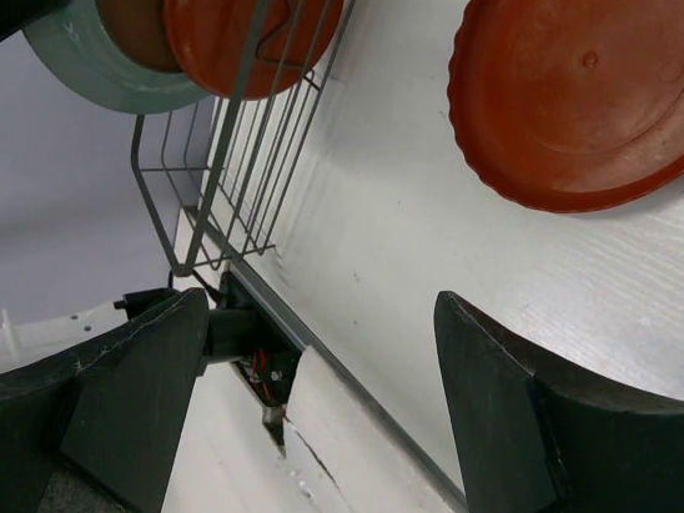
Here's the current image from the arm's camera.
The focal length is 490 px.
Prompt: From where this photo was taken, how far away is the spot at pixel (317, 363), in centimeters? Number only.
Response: 48.0

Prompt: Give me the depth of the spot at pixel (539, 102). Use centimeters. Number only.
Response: 29.0

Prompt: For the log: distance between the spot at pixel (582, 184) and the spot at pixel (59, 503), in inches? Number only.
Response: 10.8

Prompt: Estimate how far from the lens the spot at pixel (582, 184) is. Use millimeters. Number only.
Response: 269

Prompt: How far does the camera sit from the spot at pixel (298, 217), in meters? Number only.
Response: 0.514

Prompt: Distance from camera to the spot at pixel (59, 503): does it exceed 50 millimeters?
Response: Yep

